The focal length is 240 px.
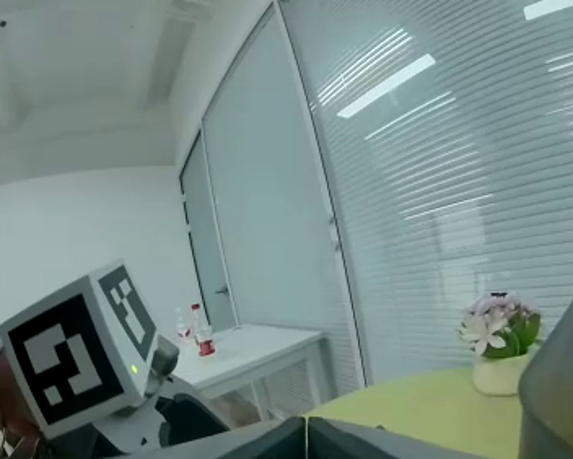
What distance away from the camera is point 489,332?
32.0cm

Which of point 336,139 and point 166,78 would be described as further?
point 166,78

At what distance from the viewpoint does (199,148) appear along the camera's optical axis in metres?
2.083

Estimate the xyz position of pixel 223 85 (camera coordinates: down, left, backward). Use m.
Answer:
(-0.979, 0.419, -1.609)

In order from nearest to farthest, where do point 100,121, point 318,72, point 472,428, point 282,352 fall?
point 472,428 → point 282,352 → point 318,72 → point 100,121

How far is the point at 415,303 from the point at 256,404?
5.150 ft

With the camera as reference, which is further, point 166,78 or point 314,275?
point 166,78

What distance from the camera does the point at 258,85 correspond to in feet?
4.153

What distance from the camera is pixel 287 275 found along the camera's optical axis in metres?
1.140

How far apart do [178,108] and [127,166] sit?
810 millimetres

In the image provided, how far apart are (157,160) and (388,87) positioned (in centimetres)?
262.0

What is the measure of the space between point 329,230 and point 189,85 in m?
2.176

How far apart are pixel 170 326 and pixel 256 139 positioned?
1.988 metres

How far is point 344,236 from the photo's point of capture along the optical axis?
33.76 inches

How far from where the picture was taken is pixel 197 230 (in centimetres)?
229.9

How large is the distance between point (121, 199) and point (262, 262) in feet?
6.414

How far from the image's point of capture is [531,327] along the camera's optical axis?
31.4 centimetres

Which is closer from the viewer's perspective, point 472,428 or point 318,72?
point 472,428

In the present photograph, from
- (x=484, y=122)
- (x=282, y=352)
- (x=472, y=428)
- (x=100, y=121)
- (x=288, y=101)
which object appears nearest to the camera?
(x=472, y=428)

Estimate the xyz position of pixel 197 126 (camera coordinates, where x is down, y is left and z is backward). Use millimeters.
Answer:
(-865, 720, -1995)

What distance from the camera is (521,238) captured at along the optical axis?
42.9cm

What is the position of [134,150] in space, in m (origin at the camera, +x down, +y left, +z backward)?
(-0.930, 1.659, -2.555)

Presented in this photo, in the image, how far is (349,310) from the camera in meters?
0.815
